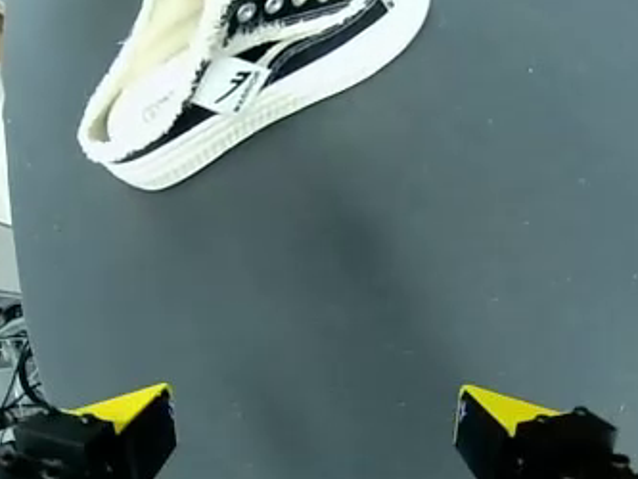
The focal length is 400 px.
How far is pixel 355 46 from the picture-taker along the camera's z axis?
0.226 metres

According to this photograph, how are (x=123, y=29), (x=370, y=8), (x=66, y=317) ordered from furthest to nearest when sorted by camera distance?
(x=123, y=29), (x=66, y=317), (x=370, y=8)

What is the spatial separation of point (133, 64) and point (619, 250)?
0.339 metres

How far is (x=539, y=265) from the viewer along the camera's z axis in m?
0.223

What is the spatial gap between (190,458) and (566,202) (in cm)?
29.1

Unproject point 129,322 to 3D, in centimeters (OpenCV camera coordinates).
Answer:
(-12.2, 5.4, 23.6)

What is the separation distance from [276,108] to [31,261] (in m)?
0.219

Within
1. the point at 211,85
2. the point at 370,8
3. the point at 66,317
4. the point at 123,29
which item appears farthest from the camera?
the point at 123,29

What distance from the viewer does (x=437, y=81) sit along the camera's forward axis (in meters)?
0.252

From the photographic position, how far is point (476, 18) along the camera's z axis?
26.2 centimetres

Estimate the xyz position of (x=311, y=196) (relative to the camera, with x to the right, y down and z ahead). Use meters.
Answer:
(-0.005, -0.026, 0.243)

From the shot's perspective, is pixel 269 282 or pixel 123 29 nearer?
pixel 269 282

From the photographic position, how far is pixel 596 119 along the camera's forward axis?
239 mm

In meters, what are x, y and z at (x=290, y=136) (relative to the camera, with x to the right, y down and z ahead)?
(-0.018, -0.066, 0.252)

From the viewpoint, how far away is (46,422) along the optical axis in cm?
6.4

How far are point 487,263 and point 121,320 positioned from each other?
9.16 inches

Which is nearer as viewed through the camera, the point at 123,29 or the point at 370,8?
the point at 370,8

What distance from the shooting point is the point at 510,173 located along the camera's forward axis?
236 millimetres

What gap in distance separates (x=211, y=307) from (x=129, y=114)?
12.8 centimetres

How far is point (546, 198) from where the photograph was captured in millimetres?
230

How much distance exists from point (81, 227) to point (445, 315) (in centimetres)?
25.1

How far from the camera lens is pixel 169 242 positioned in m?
0.244
